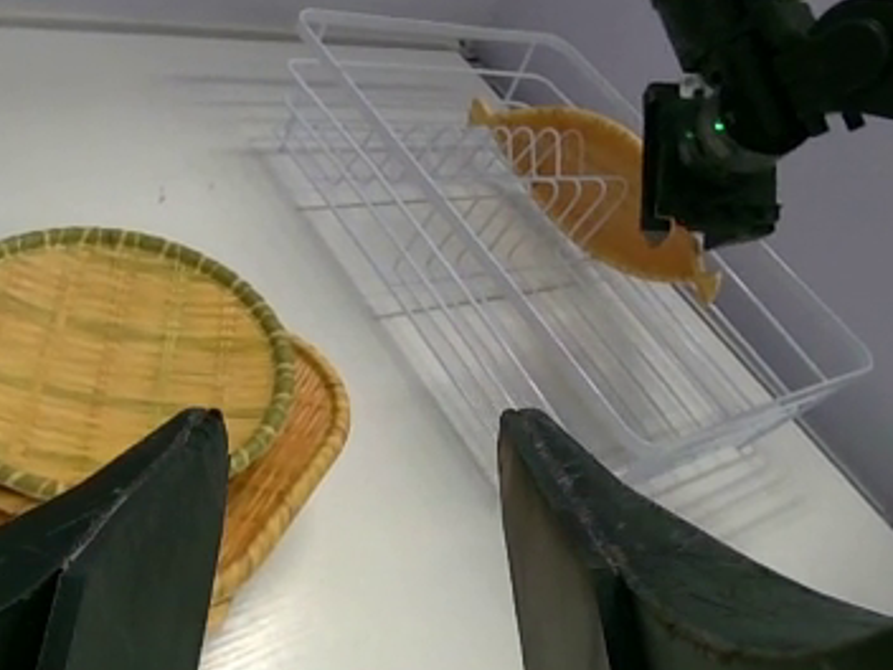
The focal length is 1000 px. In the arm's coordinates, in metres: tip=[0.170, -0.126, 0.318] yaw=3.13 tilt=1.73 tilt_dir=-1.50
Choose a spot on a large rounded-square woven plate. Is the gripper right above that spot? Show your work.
Large rounded-square woven plate: pixel (49, 346)
Going straight down, the gripper lands: below the picture
Gap right in the picture ≈ -0.056 m
Gap up in the picture ≈ 0.243 m
Picture right, in the arm's axes = (cos(yaw), sin(yaw)) = (cos(3.13), sin(3.13)) = (-1.000, 0.012)
Picture up, in the arm's axes = (-sin(yaw), cos(yaw)) = (-0.012, -1.000)
Move = gap right × picture right + gap up × picture up = -0.056 × (-1.000, 0.012) + 0.243 × (-0.012, -1.000) = (0.053, -0.244) m
New position = tip + move = (0.170, -0.126) + (0.053, -0.244) = (0.223, -0.370) m
Length of the move = √(0.053² + (-0.244)²) = 0.250 m
Lined up (within 0.02 m)? 0.250 ≥ 0.02, so no
